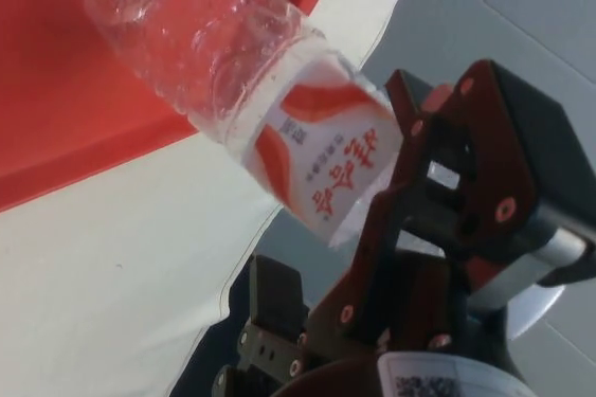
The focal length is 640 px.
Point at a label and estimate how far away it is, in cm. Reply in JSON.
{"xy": [326, 140], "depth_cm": 23.0}
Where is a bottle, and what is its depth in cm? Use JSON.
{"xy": [255, 78], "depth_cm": 23.9}
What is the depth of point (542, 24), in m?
1.135
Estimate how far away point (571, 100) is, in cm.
114.6
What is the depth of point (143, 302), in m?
0.636
